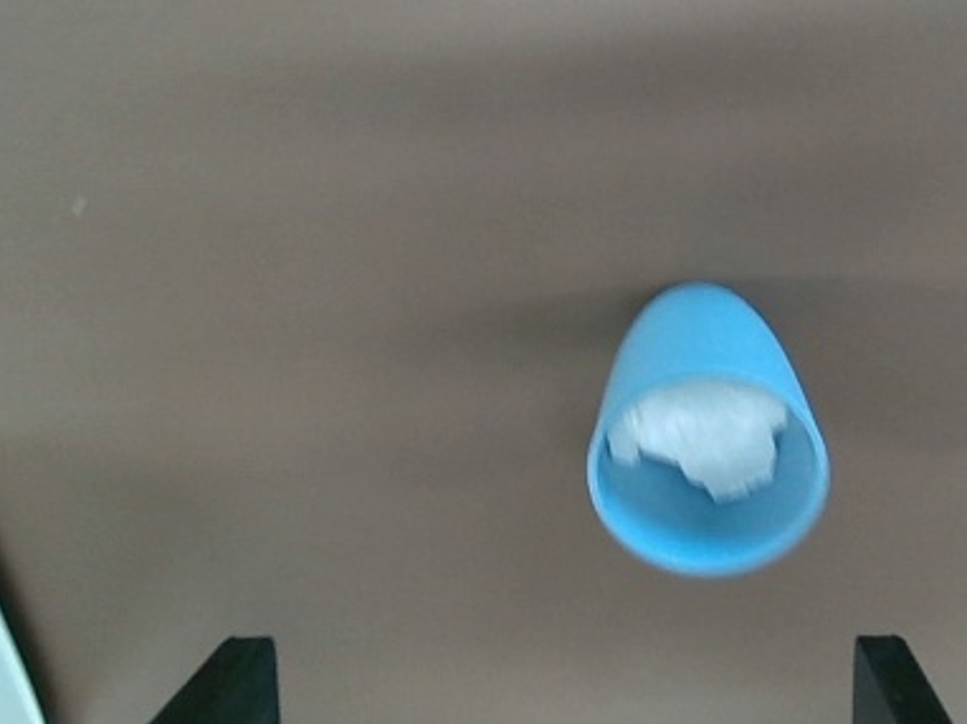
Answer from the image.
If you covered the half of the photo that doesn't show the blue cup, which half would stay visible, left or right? right
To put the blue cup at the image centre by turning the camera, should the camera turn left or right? right
